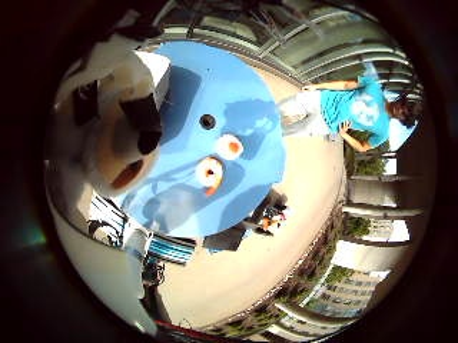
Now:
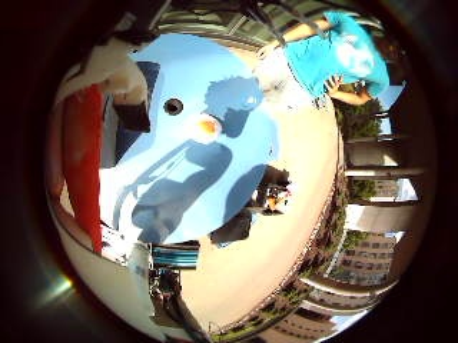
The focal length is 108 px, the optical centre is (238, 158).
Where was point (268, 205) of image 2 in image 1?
[262, 224]
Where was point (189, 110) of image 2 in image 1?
[220, 128]
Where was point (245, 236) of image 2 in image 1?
[234, 248]
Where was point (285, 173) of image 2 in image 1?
[284, 198]
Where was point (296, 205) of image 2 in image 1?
[288, 230]
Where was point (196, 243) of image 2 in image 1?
[193, 242]
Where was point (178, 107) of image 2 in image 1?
[210, 123]
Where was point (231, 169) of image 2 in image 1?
[240, 185]
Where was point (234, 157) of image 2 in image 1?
[245, 176]
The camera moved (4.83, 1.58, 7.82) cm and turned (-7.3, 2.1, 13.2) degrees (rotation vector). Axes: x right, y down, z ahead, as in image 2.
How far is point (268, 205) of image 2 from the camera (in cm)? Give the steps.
In image 1: (262, 224)
Lens distortion: too large to triangulate
Depth ~ 131.7 cm
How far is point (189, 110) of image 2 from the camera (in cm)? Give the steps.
In image 1: (220, 128)
Lens distortion: too large to triangulate
Depth ~ 37.6 cm
